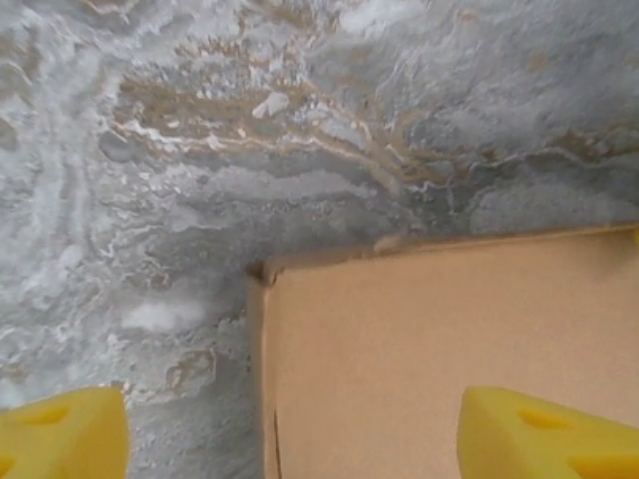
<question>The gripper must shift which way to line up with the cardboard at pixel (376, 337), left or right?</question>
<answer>Right</answer>
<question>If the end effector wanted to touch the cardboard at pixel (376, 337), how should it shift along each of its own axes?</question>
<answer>Right: 0.037 metres / down: 0.100 metres / forward: 0.144 metres</answer>
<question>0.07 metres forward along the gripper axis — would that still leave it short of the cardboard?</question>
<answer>Yes</answer>
